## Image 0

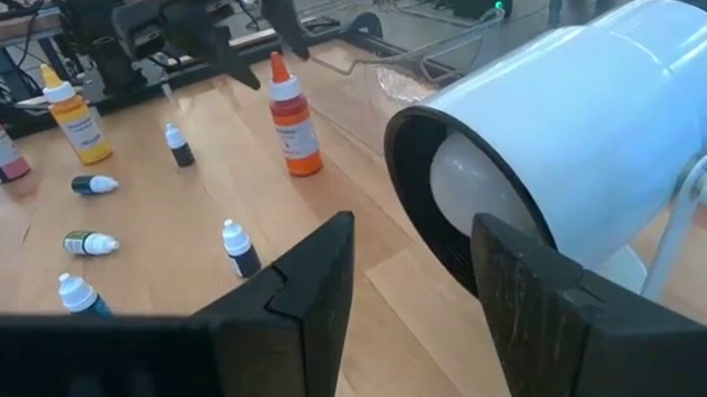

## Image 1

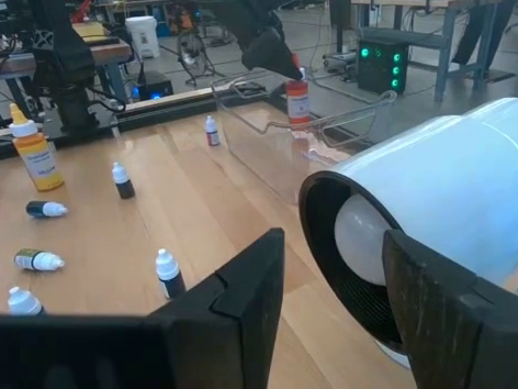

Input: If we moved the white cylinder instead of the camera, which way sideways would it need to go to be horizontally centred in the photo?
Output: right
